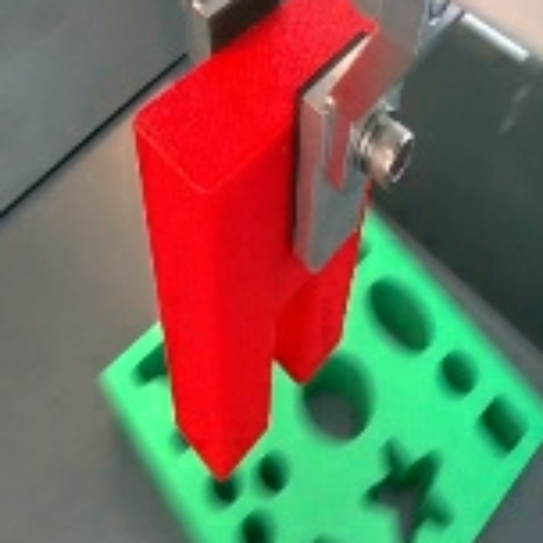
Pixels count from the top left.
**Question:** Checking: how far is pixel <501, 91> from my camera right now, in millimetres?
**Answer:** 424 mm

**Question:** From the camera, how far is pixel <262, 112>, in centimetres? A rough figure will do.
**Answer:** 13 cm

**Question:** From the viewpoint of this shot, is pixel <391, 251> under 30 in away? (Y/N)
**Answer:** Y

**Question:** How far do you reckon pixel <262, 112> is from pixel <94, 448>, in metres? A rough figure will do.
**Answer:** 0.34 m

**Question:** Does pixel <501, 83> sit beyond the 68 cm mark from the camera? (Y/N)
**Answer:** N

